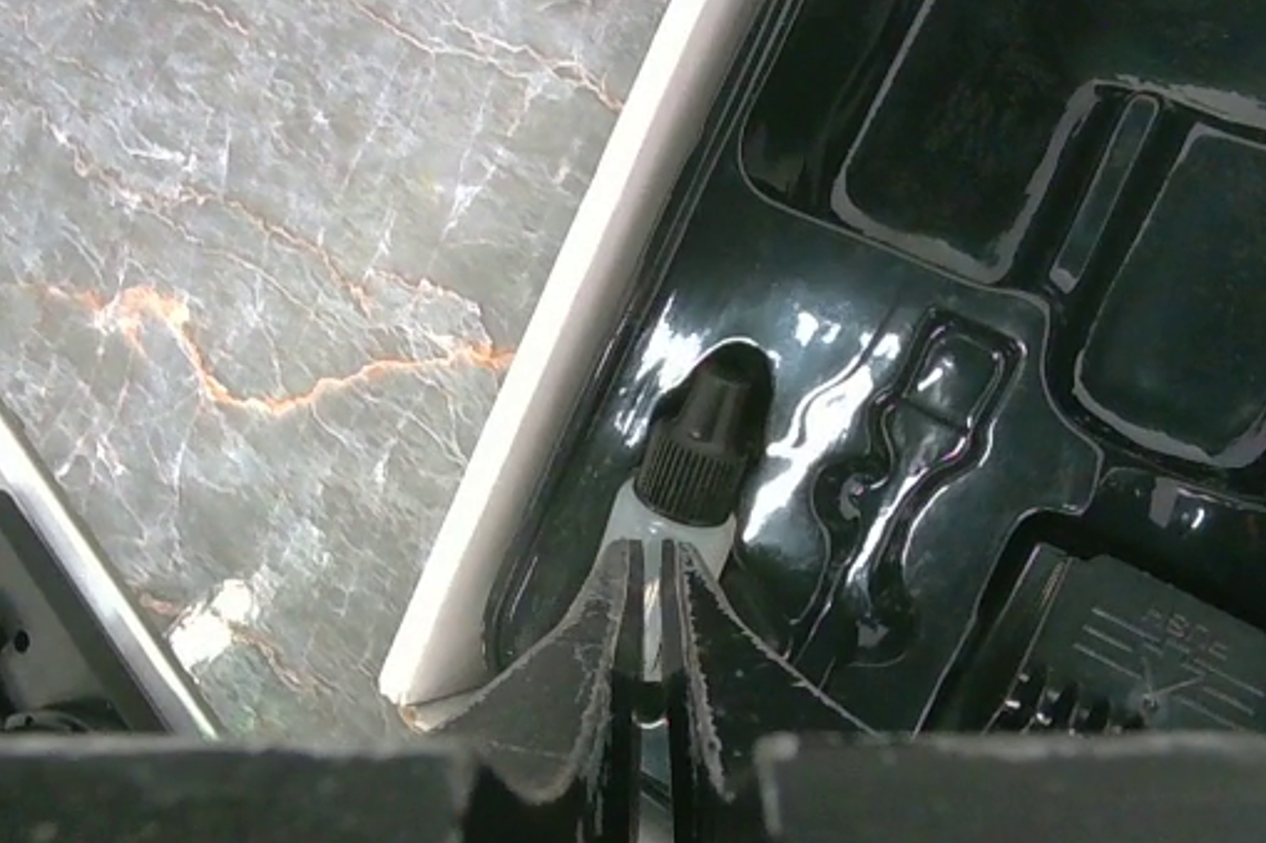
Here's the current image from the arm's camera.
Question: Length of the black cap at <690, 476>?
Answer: Based on the photo, the length of the black cap at <690, 476> is estimated at 2.6 cm.

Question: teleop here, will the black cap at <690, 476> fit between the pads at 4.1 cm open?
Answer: yep

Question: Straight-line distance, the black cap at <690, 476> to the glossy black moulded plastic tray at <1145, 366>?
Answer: A straight line from the black cap at <690, 476> to the glossy black moulded plastic tray at <1145, 366> would be 7.1 cm long.

